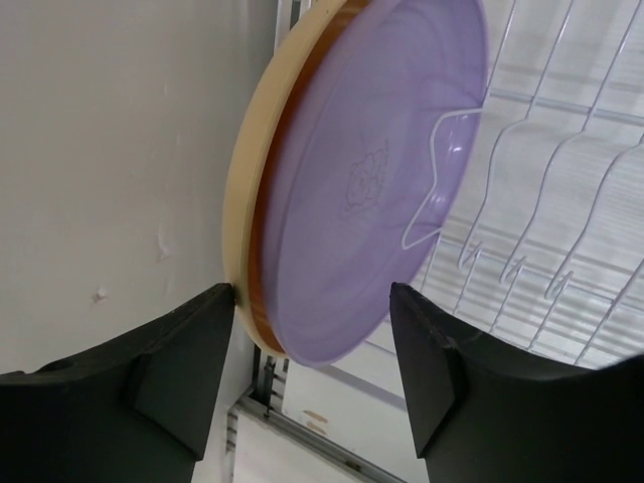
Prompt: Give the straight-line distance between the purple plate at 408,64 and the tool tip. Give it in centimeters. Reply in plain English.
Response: 12 cm, roughly.

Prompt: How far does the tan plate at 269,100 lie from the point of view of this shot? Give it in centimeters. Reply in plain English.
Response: 13 cm, roughly.

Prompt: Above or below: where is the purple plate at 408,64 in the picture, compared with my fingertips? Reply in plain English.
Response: The purple plate at 408,64 appears above the fingertips in the picture.

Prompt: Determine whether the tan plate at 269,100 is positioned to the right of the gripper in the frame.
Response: no

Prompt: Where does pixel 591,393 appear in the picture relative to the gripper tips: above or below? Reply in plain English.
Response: Pixel 591,393 appears below the gripper tips in the picture.

